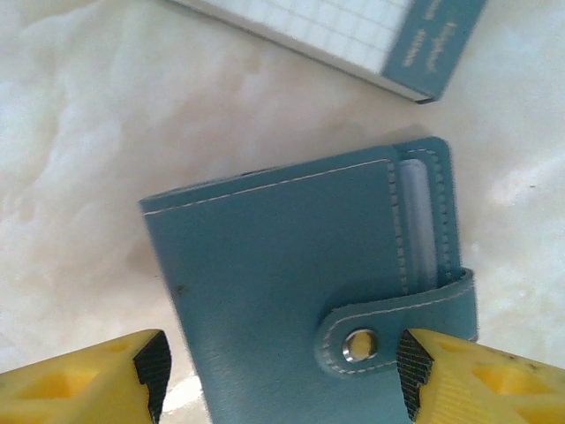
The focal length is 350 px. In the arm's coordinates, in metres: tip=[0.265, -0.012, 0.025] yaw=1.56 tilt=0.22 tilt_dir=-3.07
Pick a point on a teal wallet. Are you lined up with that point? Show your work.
Teal wallet: pixel (282, 265)
Spot straight below the gripper: (285, 346)
Offset right in the picture ~ -0.001 m
Offset up in the picture ~ 0.023 m
Picture right, in the arm's axes = (cos(yaw), sin(yaw)) = (cos(1.56), sin(1.56)) = (0.011, 1.000)
Picture up, in the arm's axes = (-sin(yaw), cos(yaw)) = (-1.000, 0.011)
Move = offset right * picture right + offset up * picture up = -0.001 * (0.011, 1.000) + 0.023 * (-1.000, 0.011) = (-0.023, -0.001) m
Goal = tip + move = (0.265, -0.012) + (-0.023, -0.001) = (0.242, -0.013) m
Length of the move = sqrt((-0.023)**2 + (-0.001)**2) = 0.023 m
Lined up (within 0.02 m)? 0.023 >= 0.02, so no
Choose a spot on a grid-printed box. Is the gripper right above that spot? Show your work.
Grid-printed box: pixel (335, 31)
Spot straight below the gripper: (285, 346)
Offset right in the picture ~ 0.012 m
Offset up in the picture ~ 0.079 m
Picture right, in the arm's axes = (cos(yaw), sin(yaw)) = (cos(1.56), sin(1.56)) = (0.011, 1.000)
Picture up, in the arm's axes = (-sin(yaw), cos(yaw)) = (-1.000, 0.011)
Move = offset right * picture right + offset up * picture up = 0.012 * (0.011, 1.000) + 0.079 * (-1.000, 0.011) = (-0.079, 0.013) m
Goal = tip + move = (0.265, -0.012) + (-0.079, 0.013) = (0.186, 0.001) m
Length of the move = sqrt((-0.079)**2 + 0.013**2) = 0.080 m
Lined up (within 0.02 m)? 0.080 >= 0.02, so no
